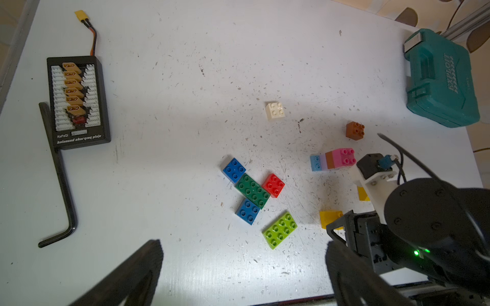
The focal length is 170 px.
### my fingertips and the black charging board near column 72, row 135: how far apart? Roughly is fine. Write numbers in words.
Three hundred twenty-two millimetres.

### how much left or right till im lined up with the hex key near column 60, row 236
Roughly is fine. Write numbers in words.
Left: two hundred sixty-two millimetres.

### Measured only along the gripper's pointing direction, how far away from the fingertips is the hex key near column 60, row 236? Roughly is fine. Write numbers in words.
One hundred four millimetres.

